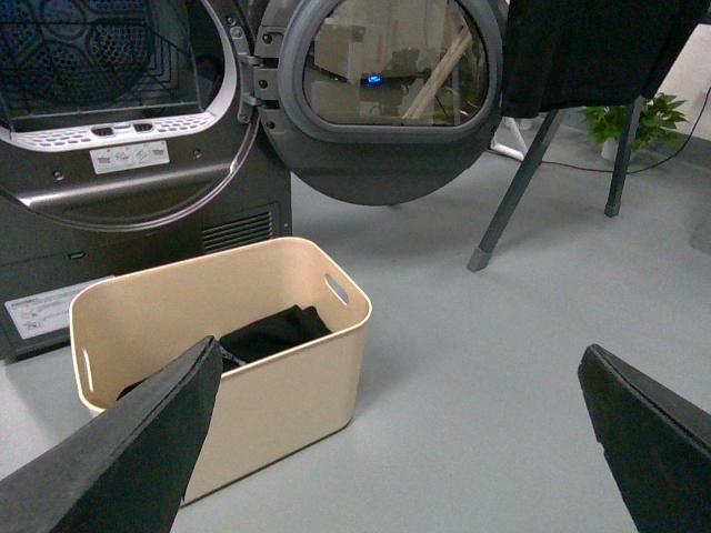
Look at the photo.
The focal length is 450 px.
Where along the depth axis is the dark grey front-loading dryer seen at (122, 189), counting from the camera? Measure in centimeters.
Close to 79.2 centimeters.
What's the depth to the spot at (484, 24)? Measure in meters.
0.877 meters.
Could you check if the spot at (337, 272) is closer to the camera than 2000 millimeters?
yes
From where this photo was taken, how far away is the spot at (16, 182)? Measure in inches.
The camera is 28.0 inches from the spot at (16, 182).
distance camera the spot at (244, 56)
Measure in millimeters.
About 787 millimeters.
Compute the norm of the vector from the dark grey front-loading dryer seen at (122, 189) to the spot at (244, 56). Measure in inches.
That's roughly 12.8 inches.
